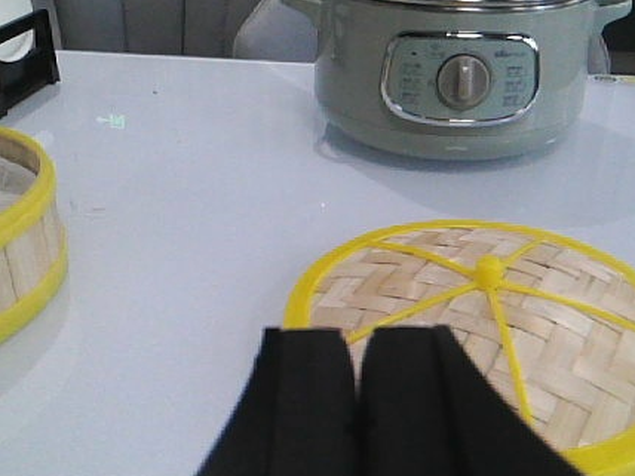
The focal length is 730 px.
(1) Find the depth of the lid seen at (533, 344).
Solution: 35.5 cm
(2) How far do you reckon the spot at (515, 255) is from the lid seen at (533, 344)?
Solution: 7.9 cm
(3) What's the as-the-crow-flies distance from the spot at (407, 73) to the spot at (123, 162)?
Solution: 25.1 cm
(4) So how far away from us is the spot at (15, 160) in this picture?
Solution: 50.4 cm
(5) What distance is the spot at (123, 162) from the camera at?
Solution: 62.3 cm
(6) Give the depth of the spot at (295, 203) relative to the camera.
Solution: 55.6 cm
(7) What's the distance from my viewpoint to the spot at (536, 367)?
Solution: 34.5 cm
